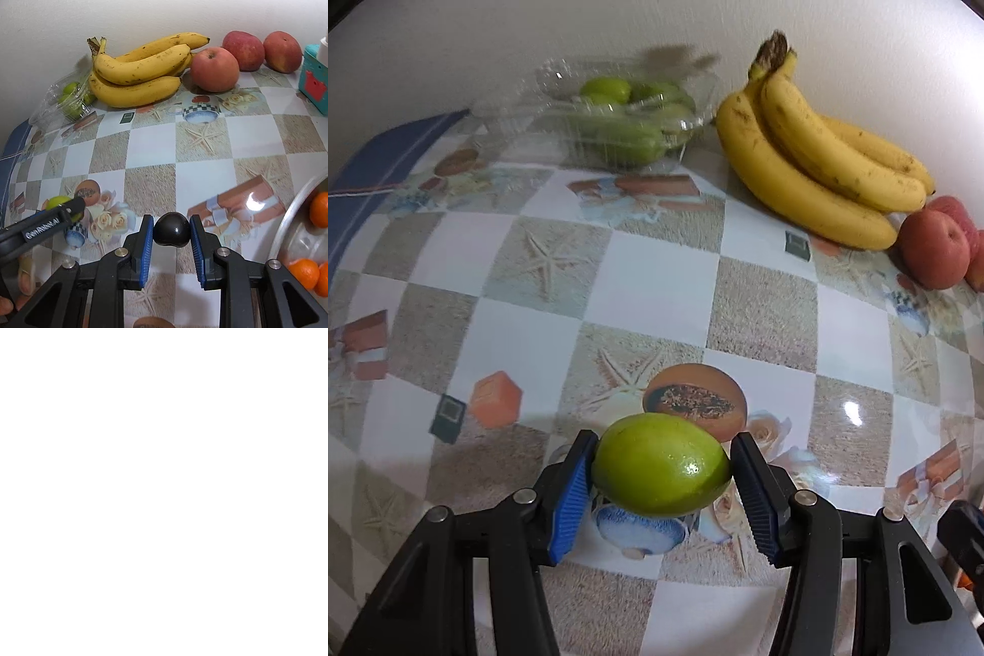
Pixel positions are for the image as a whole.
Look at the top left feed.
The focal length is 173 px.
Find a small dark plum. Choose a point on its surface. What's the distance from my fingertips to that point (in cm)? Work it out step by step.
Where the fingertips would meet: pixel (170, 223), depth ≈ 12.9 cm
Small dark plum: pixel (171, 229), depth ≈ 10.8 cm
Ahead = object depth − fingertip depth = 10.8 − 12.9 = -2.1 cm
Right of the fingertips ≈ 0.0 cm
Down from the fingertips ≈ -0.2 cm
Straight-line distance = √(ahead² + right² + down²) = √((-2.1)² + 0.0² + (-0.2)²) = 2.1 cm
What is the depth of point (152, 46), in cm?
22.3
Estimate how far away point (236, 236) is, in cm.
15.4
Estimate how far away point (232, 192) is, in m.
0.171
